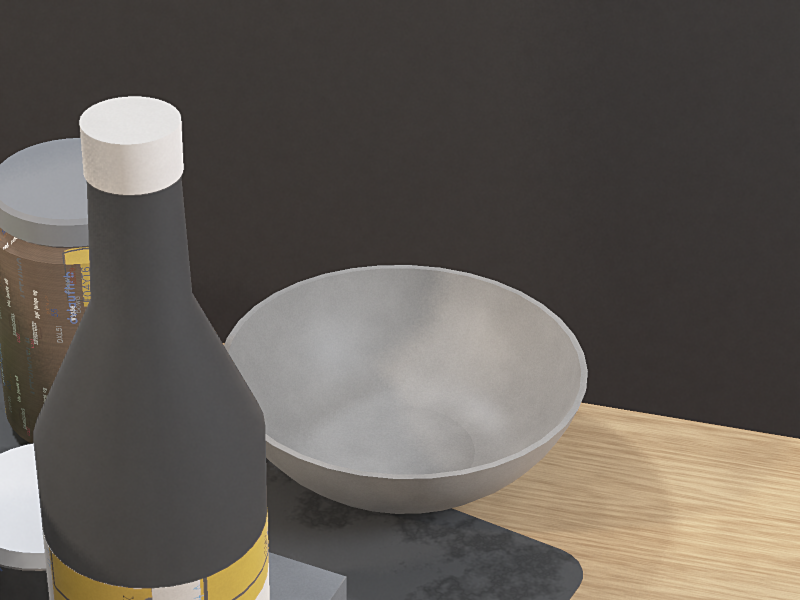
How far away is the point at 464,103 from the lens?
128.5cm

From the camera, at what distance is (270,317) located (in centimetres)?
94.6

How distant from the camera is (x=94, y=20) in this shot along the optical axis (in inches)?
52.08

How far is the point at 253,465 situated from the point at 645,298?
733 millimetres

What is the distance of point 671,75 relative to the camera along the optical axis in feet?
4.058

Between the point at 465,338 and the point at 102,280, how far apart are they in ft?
1.294

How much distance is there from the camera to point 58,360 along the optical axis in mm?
890

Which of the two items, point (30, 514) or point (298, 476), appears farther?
point (298, 476)

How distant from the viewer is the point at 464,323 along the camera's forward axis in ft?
3.186

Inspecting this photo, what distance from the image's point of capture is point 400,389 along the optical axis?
38.13 inches

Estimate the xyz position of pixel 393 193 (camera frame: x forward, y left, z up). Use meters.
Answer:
(1.337, 0.004, 0.073)

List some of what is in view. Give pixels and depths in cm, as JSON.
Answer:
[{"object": "bowl", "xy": [408, 384], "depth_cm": 97.0}]

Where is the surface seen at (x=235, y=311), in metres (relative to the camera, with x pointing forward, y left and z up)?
(1.426, 0.120, -0.008)

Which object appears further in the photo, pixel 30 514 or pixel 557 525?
pixel 557 525

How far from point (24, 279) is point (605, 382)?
599 mm

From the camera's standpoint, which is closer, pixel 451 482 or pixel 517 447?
pixel 451 482

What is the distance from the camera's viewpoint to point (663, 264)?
1313 millimetres

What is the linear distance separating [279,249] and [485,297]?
0.441 m
